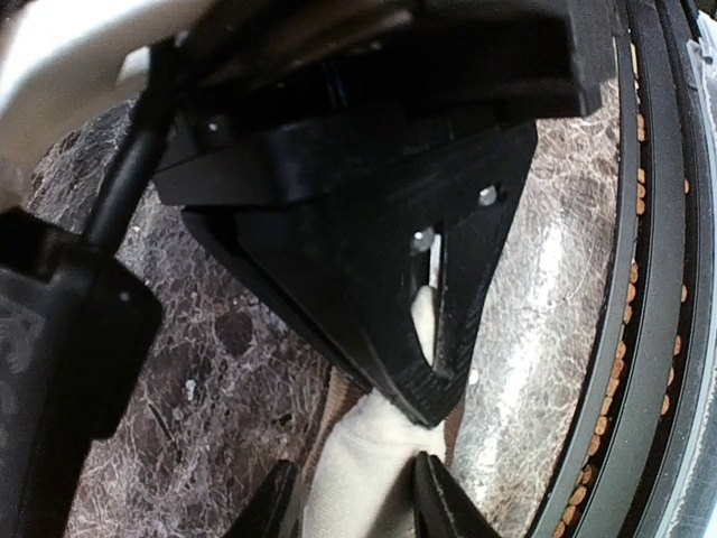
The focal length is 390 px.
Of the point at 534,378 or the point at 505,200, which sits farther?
the point at 534,378

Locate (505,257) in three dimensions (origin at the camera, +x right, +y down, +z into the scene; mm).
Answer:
(58, -5, 136)

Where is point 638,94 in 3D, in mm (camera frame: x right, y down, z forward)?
(159, -97, 155)

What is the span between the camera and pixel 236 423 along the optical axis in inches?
5.10

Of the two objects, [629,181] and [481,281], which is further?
[629,181]

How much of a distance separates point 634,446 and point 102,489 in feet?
0.72

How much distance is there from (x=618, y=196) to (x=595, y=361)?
0.238ft

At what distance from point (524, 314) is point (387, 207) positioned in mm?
101

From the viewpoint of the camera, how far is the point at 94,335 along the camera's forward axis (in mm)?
35

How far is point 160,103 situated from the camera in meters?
0.04

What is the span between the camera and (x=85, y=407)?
0.113ft

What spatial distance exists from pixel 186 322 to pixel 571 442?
15.3 cm

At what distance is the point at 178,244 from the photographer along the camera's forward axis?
0.506 feet

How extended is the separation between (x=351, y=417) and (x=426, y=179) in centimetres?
7.1

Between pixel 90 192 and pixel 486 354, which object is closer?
pixel 486 354

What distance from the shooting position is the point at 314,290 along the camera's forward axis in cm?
5.3

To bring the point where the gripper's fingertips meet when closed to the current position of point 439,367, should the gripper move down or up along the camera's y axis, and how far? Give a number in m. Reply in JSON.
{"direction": "up", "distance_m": 0.027}

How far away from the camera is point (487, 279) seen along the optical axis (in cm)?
8.9

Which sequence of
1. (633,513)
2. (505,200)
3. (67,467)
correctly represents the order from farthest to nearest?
1. (633,513)
2. (505,200)
3. (67,467)

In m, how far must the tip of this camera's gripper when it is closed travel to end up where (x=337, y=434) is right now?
0.01

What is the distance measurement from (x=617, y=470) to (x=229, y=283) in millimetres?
168

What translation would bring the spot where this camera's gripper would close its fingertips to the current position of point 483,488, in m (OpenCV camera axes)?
(0.044, 0.023, 0.022)

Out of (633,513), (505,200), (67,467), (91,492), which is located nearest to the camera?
(67,467)

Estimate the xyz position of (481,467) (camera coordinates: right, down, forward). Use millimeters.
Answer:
(45, 68, 115)

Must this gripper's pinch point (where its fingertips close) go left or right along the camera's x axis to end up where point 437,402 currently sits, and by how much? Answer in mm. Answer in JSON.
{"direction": "right", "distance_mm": 20}

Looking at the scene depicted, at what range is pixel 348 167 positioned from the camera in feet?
0.14

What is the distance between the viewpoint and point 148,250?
156mm
